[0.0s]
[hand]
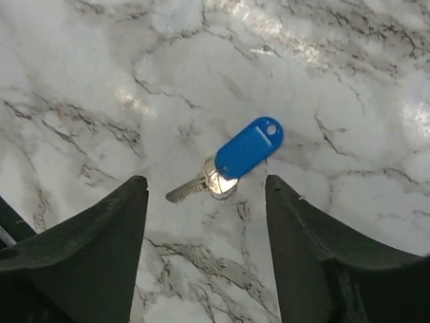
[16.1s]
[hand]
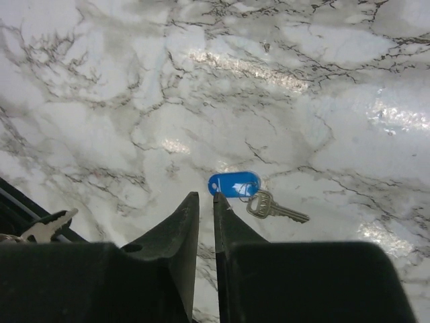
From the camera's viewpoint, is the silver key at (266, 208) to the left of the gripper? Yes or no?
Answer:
No
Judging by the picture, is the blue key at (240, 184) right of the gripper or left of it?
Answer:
Right
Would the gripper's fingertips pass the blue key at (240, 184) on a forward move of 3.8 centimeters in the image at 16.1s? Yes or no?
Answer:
No
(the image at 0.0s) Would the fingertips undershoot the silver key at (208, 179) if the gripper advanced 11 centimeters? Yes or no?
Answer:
No
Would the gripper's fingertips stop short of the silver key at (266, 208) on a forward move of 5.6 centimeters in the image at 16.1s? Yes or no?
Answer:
No
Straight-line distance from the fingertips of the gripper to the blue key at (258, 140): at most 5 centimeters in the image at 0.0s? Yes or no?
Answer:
No
